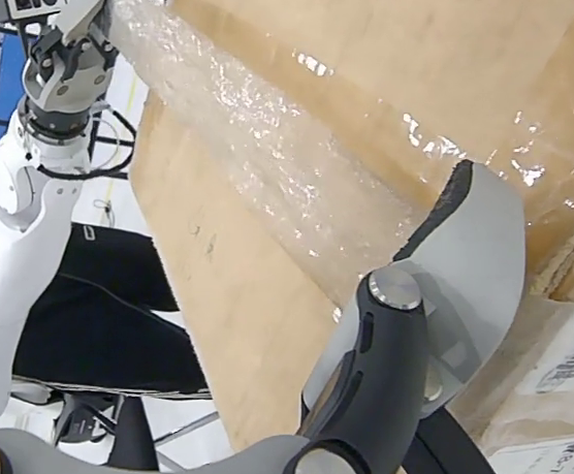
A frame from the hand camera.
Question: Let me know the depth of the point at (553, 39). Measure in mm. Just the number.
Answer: 116

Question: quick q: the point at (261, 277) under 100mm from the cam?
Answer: No

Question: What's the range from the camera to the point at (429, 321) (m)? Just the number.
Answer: 0.09

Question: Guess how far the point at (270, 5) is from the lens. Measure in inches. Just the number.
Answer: 9

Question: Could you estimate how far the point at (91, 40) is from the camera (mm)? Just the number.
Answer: 351

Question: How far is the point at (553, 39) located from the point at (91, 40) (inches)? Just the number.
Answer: 13

